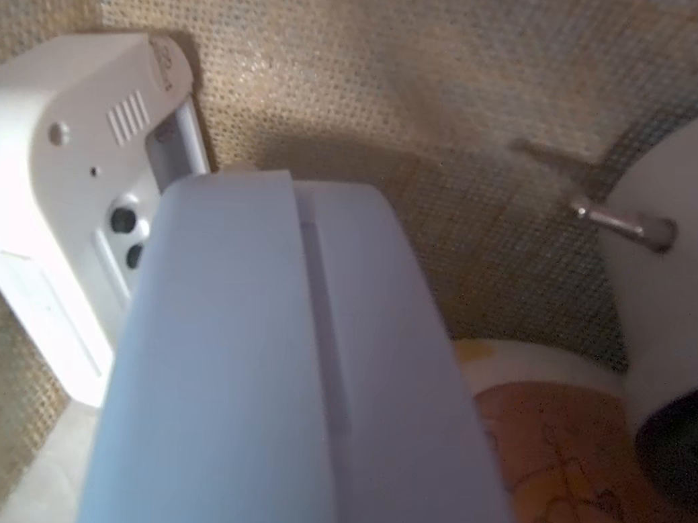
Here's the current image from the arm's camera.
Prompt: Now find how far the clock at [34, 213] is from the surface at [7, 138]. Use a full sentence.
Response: The segment joining the surface at [7, 138] and the clock at [34, 213] has a length of 13 millimetres.

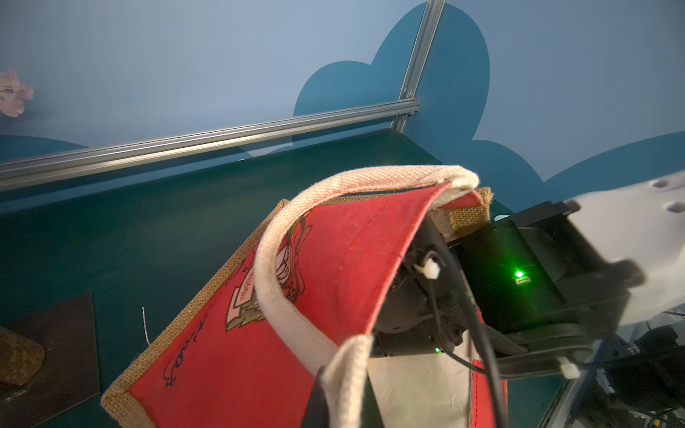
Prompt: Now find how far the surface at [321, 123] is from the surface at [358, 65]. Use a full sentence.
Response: The segment joining the surface at [358, 65] and the surface at [321, 123] has a length of 189 millimetres.

